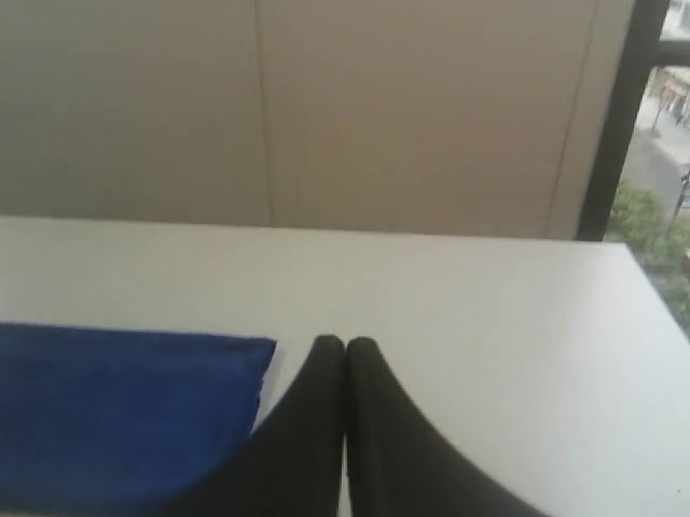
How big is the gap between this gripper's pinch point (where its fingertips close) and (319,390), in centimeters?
3.0

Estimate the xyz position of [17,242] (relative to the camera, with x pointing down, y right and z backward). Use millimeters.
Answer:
(8, -430, -709)

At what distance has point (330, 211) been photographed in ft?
2.870

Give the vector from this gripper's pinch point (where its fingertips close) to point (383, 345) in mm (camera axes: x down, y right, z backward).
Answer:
(76, 40, -409)

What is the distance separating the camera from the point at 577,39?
0.733 m

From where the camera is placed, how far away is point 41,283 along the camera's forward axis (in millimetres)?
623

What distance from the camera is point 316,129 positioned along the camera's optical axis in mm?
812

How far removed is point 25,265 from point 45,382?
0.810 feet

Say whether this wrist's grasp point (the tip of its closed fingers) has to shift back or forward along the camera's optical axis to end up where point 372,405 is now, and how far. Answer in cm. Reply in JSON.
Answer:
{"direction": "back", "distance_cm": 3.4}

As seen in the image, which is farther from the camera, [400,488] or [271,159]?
[271,159]

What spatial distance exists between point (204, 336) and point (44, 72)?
1.782 feet

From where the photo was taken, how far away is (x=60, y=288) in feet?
2.025

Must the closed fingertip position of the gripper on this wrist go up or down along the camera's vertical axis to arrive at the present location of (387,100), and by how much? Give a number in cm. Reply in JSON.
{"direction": "up", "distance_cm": 23.3}

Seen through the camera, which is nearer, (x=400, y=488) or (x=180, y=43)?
(x=400, y=488)

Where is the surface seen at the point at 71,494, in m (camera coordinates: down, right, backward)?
(0.179, -0.188, -0.371)

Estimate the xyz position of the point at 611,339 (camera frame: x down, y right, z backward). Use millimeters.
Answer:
(104, 270, -539)

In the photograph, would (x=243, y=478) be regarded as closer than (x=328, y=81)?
Yes

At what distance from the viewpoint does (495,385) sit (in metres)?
0.482

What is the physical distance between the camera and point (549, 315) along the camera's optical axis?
1.884ft

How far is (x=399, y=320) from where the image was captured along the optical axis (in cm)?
56.4

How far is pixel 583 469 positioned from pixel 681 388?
0.489 feet

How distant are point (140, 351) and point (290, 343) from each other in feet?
0.462

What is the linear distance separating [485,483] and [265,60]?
0.769 metres

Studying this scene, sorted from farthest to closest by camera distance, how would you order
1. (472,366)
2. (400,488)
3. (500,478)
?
(472,366) > (500,478) > (400,488)

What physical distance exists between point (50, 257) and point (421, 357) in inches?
18.90

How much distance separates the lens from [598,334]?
1.790 feet

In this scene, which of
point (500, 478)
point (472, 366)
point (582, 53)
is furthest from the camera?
point (582, 53)
